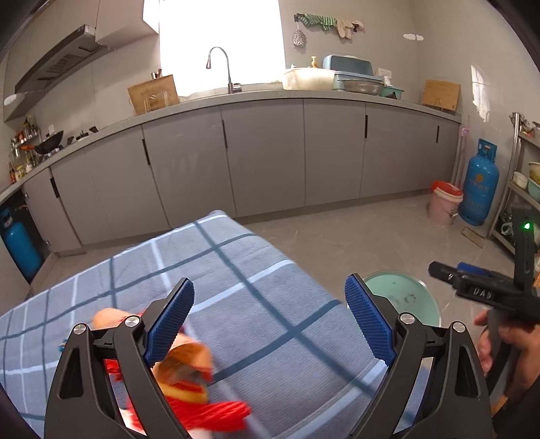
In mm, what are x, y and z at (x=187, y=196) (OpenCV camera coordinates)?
(-452, -144, 1110)

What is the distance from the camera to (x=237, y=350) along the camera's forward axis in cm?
20.7

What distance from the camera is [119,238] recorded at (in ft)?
3.779

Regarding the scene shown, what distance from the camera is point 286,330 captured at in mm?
226

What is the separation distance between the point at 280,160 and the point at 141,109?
1079 millimetres

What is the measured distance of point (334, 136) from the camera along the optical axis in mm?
1079

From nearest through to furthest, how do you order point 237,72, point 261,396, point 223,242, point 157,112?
1. point 261,396
2. point 223,242
3. point 157,112
4. point 237,72

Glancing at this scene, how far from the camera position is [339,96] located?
3.088 ft

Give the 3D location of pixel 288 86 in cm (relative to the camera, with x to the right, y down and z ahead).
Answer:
(12.3, -80.7, 105.3)

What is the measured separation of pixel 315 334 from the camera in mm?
216

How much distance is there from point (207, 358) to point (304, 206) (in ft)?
3.931

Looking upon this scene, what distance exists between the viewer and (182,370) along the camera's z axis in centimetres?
13.3

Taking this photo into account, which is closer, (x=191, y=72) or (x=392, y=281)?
(x=392, y=281)

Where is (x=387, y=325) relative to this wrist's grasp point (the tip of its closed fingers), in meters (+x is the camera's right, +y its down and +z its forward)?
(0.049, 0.007, -0.064)

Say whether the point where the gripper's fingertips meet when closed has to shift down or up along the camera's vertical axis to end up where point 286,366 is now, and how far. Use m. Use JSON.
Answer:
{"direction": "down", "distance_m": 0.122}

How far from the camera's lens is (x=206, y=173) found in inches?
41.98

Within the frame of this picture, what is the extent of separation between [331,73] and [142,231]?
4.851 feet

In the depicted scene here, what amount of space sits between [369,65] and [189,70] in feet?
4.485

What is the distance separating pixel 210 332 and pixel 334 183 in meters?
1.190

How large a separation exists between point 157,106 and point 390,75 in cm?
204.0

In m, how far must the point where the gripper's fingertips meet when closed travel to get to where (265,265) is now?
0.194

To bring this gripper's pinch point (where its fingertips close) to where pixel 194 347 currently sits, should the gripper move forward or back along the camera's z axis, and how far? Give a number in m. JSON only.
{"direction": "forward", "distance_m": 0.021}

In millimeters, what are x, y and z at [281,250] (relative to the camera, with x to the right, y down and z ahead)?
(77, 152, 1097)

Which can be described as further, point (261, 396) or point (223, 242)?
point (223, 242)

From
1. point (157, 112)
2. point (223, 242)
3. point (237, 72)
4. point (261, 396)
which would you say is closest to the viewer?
point (261, 396)

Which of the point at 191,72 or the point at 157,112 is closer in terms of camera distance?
the point at 157,112

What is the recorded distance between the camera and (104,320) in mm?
169
